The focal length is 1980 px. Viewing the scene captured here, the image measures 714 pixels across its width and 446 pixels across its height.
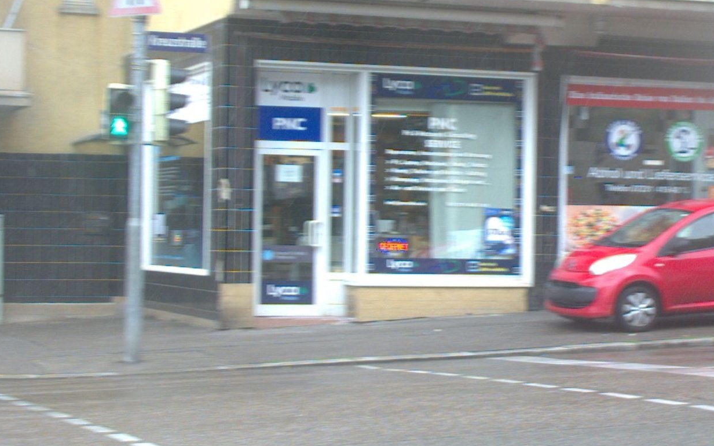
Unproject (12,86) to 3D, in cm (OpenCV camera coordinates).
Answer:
(-488, -192, 2811)

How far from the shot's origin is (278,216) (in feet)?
82.0

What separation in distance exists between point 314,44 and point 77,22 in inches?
246

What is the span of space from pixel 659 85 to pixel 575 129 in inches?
56.2

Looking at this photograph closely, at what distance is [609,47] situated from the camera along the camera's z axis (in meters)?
25.7

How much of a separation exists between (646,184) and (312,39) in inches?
367

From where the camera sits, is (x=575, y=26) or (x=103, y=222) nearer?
(x=575, y=26)

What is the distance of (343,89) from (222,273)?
2.79 metres

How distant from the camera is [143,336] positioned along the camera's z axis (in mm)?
23842

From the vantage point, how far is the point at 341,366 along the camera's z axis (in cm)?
2057

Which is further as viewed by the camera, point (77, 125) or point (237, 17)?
point (77, 125)

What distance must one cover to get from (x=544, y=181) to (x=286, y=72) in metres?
3.65

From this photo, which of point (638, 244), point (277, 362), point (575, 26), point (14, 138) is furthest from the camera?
point (14, 138)

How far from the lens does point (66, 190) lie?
97.0 ft

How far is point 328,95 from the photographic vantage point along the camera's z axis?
2512cm

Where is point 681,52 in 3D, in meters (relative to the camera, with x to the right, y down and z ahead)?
(4.30, -2.24, 26.24)

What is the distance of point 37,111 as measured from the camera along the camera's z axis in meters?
29.4

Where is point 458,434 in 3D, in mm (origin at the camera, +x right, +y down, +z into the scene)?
(646, 1336, 12591)

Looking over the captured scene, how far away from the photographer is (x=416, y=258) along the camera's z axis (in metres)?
25.1

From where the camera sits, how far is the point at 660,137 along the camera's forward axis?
86.1 ft

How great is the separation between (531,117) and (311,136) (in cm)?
291

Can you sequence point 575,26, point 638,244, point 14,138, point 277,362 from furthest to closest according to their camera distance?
point 14,138
point 575,26
point 638,244
point 277,362

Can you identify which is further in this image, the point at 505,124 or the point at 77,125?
the point at 77,125
